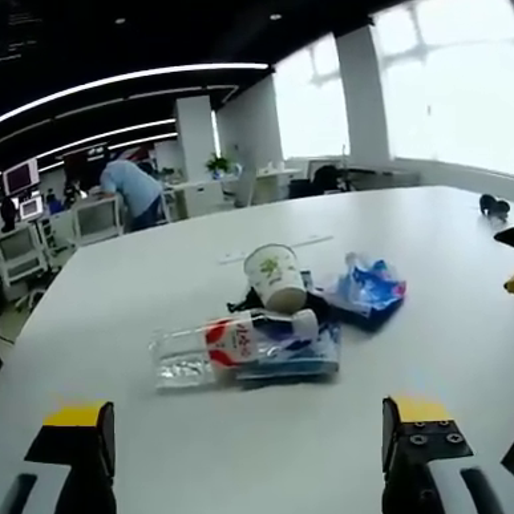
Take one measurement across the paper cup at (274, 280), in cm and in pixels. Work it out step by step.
True size ≈ 6.5 cm
Opposite edges: (251, 288), (300, 273)
Size in the image = sqrt((300 - 251)^2 + (288 - 273)^2) = 51 px
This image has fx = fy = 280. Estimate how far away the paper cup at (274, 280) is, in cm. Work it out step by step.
Depth = focal length * true size / size in the image = 280 * 6.5 / 51 = 35.7 cm
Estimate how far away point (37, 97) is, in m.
2.545
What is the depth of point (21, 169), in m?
2.342
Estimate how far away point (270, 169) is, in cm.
359.5
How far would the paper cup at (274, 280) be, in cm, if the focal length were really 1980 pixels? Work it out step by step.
Depth = focal length * true size / size in the image = 1980 * 6.5 / 51 = 252.4 cm
